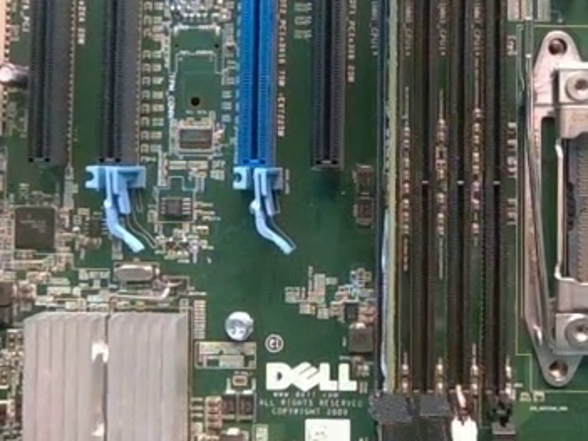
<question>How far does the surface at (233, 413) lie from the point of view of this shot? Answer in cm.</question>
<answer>20.2 cm</answer>
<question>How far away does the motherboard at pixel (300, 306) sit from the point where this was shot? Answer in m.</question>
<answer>0.198 m</answer>
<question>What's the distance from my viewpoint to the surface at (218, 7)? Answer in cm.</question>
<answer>19.7 cm</answer>
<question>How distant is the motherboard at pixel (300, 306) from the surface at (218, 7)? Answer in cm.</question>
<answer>9.2 cm</answer>
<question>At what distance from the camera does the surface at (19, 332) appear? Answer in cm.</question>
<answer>21.0 cm</answer>
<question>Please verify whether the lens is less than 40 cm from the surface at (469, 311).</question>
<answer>yes</answer>
